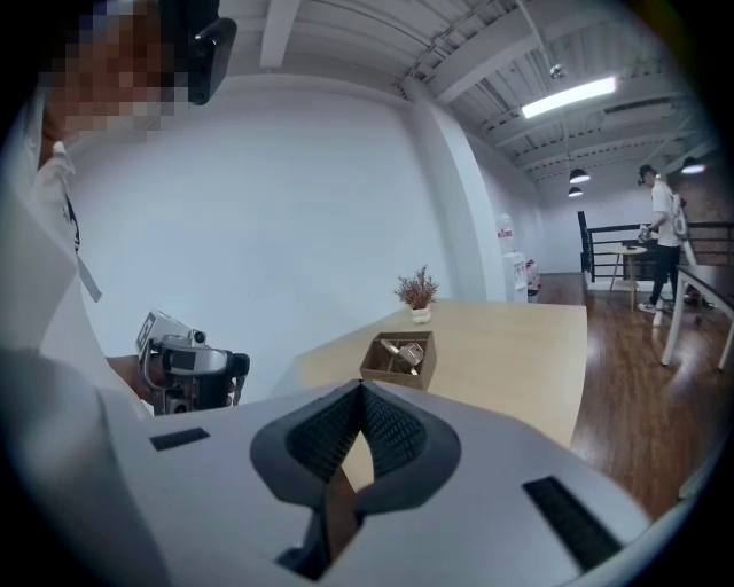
Question: What's the range from the camera to the spot at pixel (286, 149) in cm?
Answer: 77.2 centimeters

Question: Compute the depth of the spot at pixel (228, 166) in camera coordinates. Measure in cm.
Answer: 64.0 centimeters

Question: Do you have the dried sprig in sight? Write 1 for yes and 0 for no.
Answer: 1

